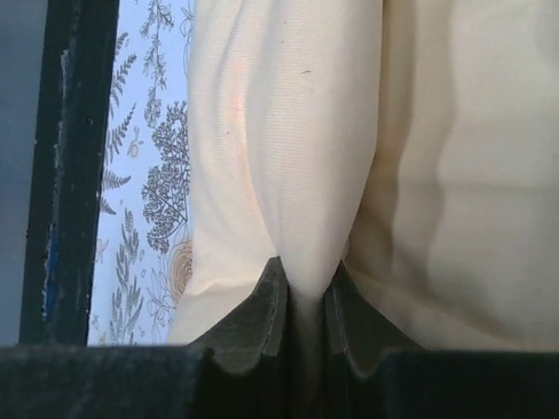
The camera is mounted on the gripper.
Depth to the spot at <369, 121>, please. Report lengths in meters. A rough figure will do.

about 0.12 meters

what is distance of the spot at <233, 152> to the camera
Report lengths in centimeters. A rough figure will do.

about 14 centimeters

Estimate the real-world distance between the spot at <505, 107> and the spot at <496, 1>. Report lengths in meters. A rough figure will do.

about 0.03 meters

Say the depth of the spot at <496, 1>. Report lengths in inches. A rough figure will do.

about 5 inches

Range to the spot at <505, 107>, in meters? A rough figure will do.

about 0.12 meters

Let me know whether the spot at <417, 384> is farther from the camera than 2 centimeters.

yes

